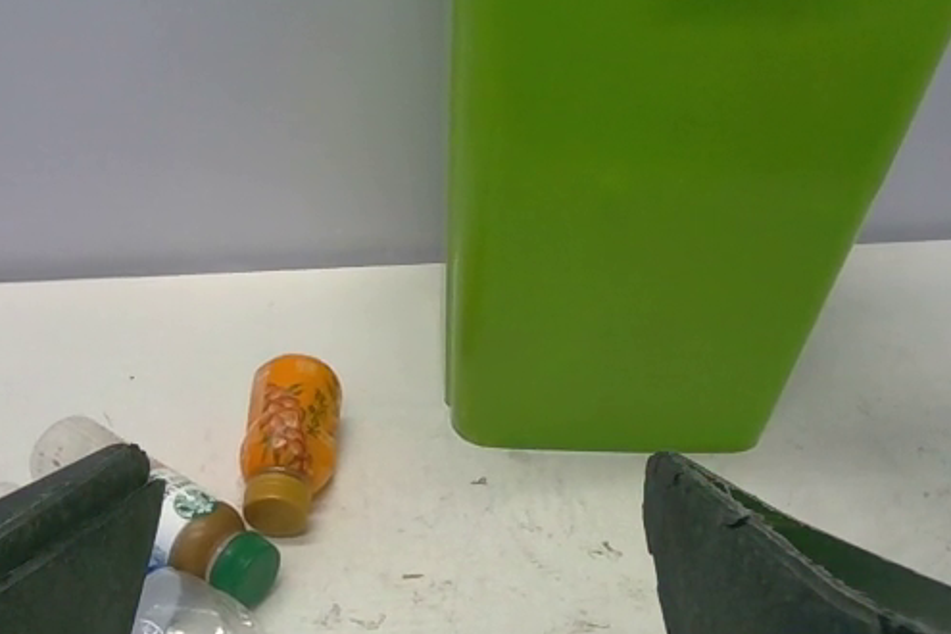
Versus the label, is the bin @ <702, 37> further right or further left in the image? right
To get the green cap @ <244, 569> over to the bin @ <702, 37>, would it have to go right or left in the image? right
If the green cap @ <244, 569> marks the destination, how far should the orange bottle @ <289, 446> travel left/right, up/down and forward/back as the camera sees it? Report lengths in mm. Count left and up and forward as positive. +16, -63, -54
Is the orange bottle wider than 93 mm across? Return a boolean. false
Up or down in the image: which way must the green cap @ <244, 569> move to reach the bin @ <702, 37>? up
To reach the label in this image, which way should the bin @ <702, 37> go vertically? down
